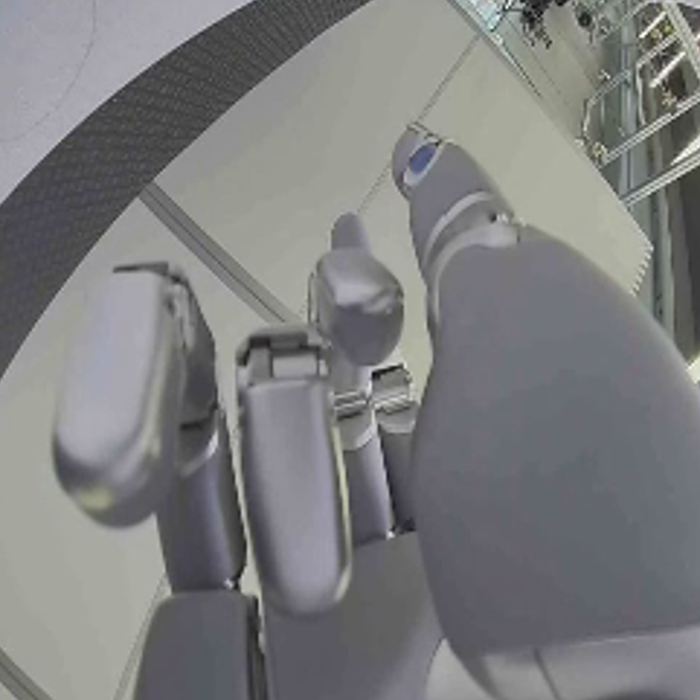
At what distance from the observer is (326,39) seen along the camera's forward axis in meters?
1.009

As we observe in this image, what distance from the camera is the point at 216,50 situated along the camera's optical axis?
0.277 m

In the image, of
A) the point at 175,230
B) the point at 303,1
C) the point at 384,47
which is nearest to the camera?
the point at 303,1

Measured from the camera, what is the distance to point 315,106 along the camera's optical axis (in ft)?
3.396

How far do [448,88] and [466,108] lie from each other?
83mm

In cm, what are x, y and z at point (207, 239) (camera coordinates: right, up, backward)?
(-35.3, 20.4, -93.6)

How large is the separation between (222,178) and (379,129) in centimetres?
48.4

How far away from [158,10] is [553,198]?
56.55 inches

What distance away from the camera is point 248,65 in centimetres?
35.2

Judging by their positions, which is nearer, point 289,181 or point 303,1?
point 303,1

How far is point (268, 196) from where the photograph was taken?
1.000 m

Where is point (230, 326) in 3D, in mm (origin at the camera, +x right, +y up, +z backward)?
(-291, 41, -958)

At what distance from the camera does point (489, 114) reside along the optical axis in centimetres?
118.9

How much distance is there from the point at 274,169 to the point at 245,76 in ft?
2.174

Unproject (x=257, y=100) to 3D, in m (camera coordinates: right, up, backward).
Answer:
(-0.272, 0.515, -0.967)

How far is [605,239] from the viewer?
134.1 cm

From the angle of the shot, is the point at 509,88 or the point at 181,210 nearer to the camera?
the point at 181,210

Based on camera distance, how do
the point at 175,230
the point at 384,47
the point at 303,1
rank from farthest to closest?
the point at 384,47, the point at 175,230, the point at 303,1

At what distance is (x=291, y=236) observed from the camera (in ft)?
3.384

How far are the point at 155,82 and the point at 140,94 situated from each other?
12 mm

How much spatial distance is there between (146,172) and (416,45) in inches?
43.39

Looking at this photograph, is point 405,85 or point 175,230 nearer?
point 175,230

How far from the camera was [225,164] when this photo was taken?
94.5 centimetres
